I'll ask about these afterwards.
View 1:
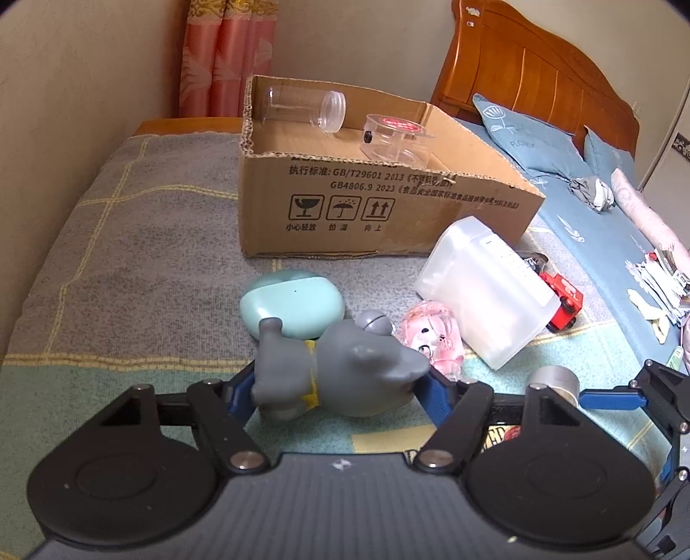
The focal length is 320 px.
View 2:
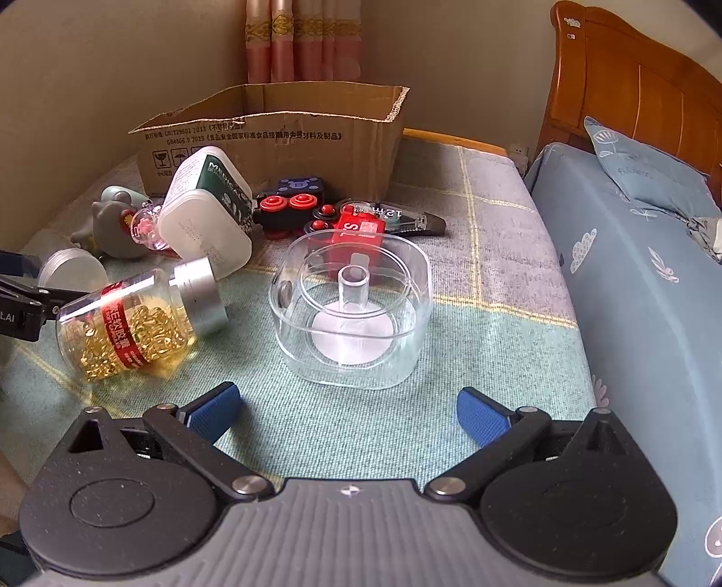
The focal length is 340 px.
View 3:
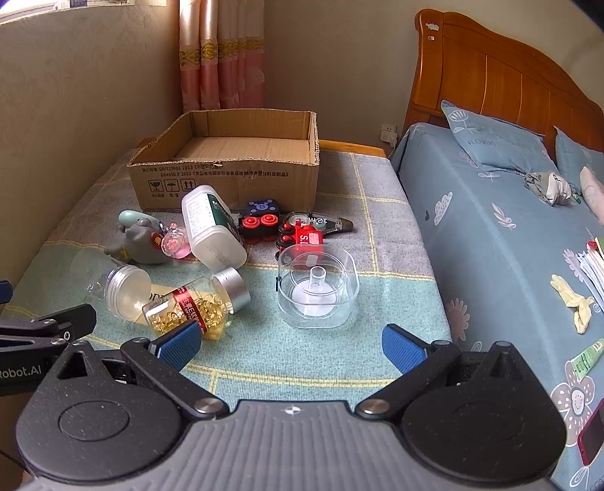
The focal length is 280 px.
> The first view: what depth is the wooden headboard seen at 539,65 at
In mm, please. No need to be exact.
Around 1005mm.
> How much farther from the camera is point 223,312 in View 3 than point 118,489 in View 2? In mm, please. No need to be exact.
194mm.
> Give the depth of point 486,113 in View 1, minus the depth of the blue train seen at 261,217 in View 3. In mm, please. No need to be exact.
722mm.
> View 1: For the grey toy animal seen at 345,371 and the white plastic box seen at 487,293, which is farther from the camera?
The white plastic box.
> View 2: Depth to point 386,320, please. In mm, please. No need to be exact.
Around 190mm.
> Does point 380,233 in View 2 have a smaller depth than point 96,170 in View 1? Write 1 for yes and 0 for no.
1
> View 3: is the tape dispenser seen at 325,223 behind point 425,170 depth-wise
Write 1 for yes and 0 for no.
0
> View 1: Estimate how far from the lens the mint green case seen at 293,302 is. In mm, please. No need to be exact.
Around 171mm.
